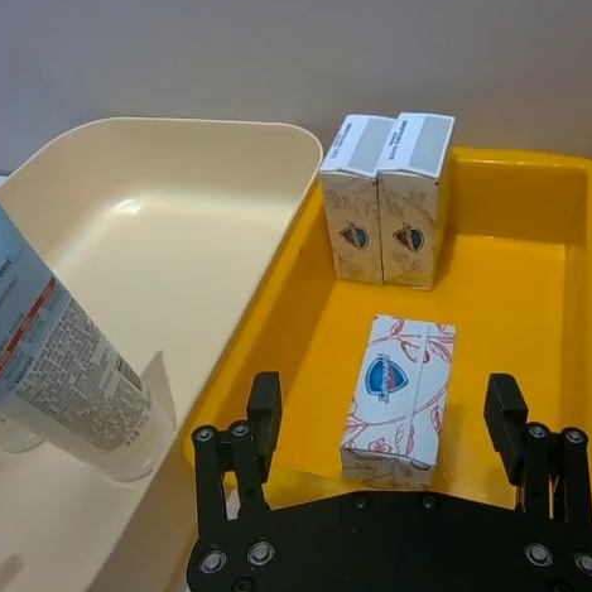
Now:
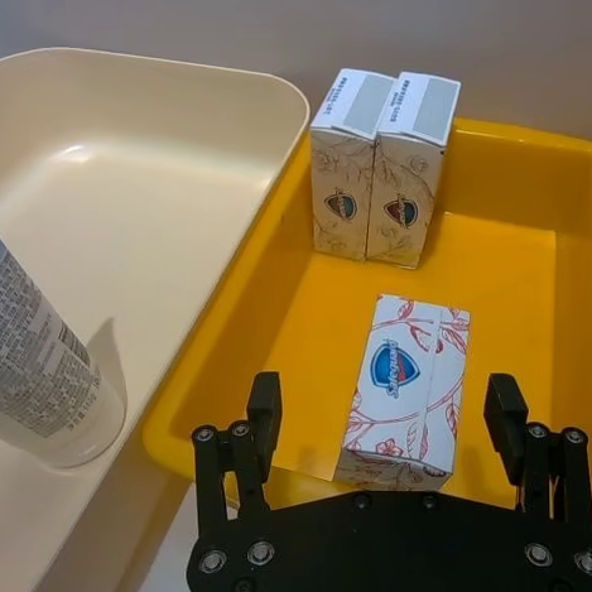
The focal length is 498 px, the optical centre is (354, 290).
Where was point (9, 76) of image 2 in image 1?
[71, 146]
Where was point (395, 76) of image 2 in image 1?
[395, 117]
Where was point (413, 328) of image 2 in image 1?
[403, 343]
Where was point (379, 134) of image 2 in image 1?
[379, 172]
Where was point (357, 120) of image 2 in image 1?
[360, 161]
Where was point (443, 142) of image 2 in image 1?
[437, 174]
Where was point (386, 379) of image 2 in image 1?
[379, 388]
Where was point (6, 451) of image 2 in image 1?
[78, 467]
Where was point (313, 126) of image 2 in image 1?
[322, 170]
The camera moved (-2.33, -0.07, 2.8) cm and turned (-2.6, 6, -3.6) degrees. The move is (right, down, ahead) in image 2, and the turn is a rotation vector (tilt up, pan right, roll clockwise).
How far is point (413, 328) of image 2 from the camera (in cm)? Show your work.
Match in image 1: (403, 343)
Lens distortion: small
With the camera's turn undone = (403, 343) rotated by (2.6, -6, 3.6) degrees = (348, 321)
Parallax in x = 348 − 413 = -65 px
Pixels from centre = 348 − 354 = -6 px
Depth = (focal length × move right − pixels from centre × move ahead) ÷ parallax = (498 × (-2.33) − (-6) × 2.8) ÷ (-65) = (-1160.34 − (-16.8)) ÷ (-65) = -1143.54 ÷ (-65) = 17.6 cm
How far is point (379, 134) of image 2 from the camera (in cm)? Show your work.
Match in image 1: (379, 172)
Lens distortion: small
With the camera's turn undone = (379, 172) rotated by (2.6, -6, 3.6) degrees = (335, 148)
Parallax in x = 335 − 379 = -44 px
Pixels from centre = 335 − 354 = -19 px
Depth = (focal length × move right − pixels from centre × move ahead) ÷ parallax = (498 × (-2.33) − (-19) × 2.8) ÷ (-44) = (-1160.34 − (-53.2)) ÷ (-44) = -1107.14 ÷ (-44) = 25.2 cm
